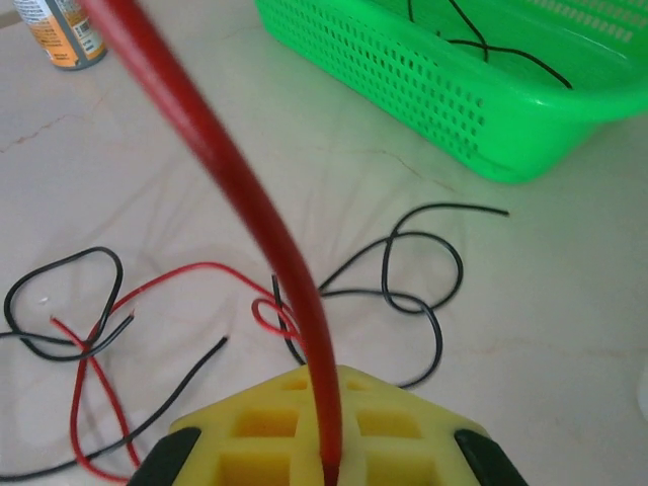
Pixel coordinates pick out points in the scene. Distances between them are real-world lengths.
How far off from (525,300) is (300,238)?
14.0cm

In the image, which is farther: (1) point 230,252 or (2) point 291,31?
(2) point 291,31

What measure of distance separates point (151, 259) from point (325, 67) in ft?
0.696

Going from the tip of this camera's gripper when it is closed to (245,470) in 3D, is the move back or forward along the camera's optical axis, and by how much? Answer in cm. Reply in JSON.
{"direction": "back", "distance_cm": 3.4}

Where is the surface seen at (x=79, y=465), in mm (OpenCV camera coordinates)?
(-118, 108, 191)

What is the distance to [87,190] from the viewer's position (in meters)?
0.290

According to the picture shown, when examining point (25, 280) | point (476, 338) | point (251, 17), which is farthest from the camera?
point (251, 17)

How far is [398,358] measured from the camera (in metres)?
0.213

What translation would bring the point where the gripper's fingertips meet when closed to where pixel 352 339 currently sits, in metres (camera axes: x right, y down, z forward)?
(0.016, 0.020, 0.126)

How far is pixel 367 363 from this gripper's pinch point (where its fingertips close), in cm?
12.4

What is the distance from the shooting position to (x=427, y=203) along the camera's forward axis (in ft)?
0.885

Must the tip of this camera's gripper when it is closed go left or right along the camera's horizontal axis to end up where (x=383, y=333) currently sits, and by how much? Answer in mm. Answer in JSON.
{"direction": "right", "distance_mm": 33}

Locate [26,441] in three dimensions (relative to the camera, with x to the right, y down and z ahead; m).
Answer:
(-0.148, 0.100, 0.198)

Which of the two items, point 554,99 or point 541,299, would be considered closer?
point 554,99

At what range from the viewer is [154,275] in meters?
0.248

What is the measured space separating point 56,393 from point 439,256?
0.230 m

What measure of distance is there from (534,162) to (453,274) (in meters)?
0.084

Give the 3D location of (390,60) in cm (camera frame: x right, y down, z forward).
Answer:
(4.4, -11.7, 25.3)

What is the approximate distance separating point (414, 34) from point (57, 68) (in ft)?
1.162

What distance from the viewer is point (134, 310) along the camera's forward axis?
0.235m

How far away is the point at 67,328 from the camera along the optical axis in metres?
0.211

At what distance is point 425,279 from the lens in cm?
23.8

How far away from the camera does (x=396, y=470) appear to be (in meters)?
0.060

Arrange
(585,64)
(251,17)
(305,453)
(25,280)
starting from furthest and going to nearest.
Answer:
(251,17), (585,64), (25,280), (305,453)

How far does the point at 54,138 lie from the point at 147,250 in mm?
155

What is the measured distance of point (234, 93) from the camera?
34.4 cm

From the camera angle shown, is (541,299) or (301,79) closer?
(541,299)
